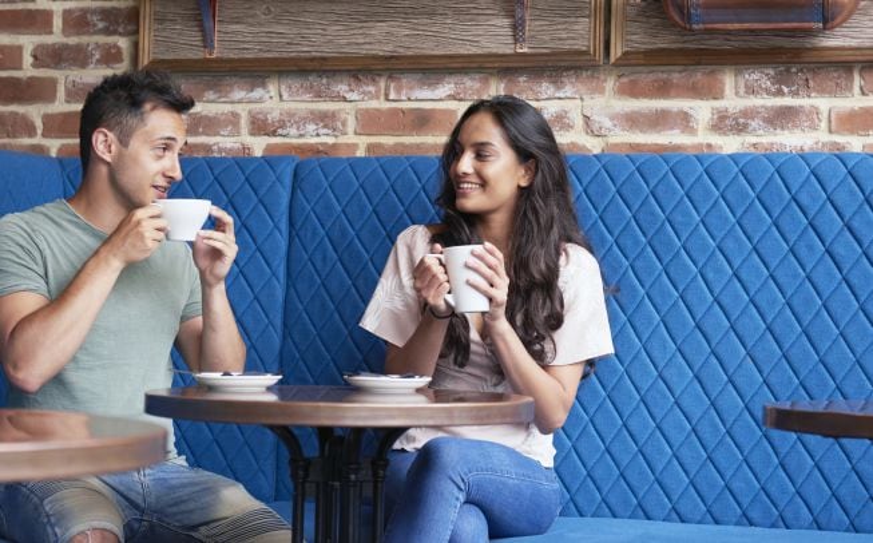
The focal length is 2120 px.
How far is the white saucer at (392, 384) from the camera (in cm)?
323.0
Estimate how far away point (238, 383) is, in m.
3.252
